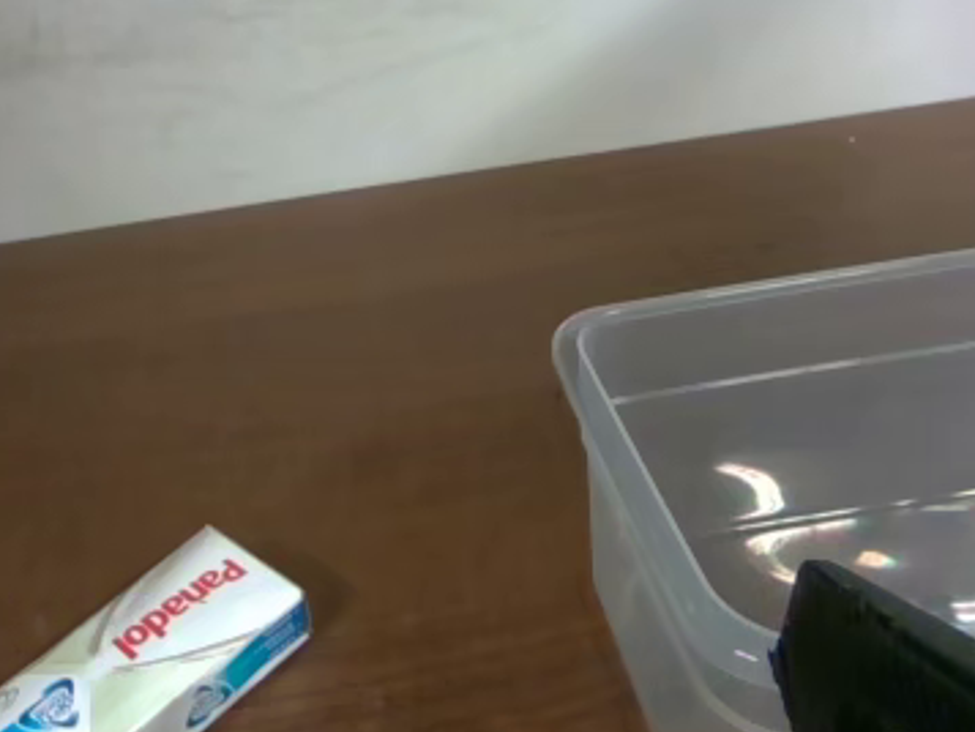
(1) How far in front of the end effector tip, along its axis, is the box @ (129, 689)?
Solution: 109 millimeters
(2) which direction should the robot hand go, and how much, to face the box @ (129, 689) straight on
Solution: 67 millimeters left, then 141 millimeters down
